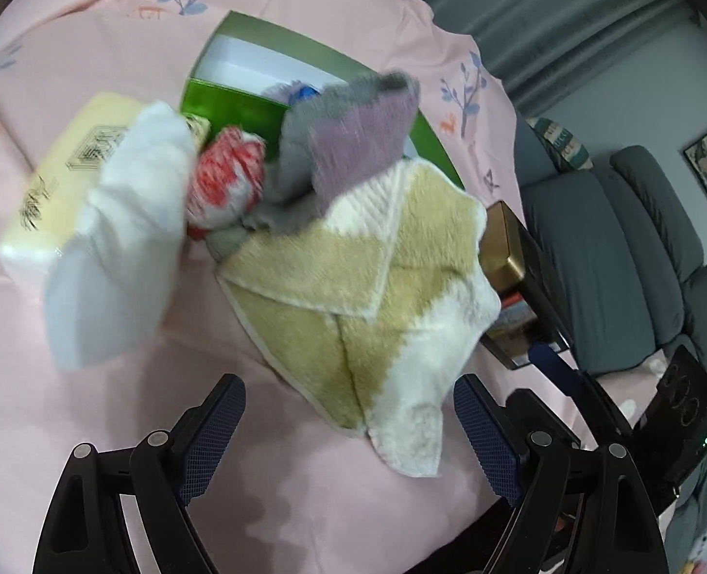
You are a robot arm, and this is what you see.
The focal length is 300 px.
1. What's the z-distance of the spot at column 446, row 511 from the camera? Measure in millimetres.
181 millimetres
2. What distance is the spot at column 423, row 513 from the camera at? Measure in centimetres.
16.9 centimetres
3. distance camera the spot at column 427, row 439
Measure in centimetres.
17.2 centimetres
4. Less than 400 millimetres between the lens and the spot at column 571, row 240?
no
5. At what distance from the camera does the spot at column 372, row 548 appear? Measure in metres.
0.135 metres
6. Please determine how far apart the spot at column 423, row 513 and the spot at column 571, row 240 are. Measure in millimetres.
863 millimetres
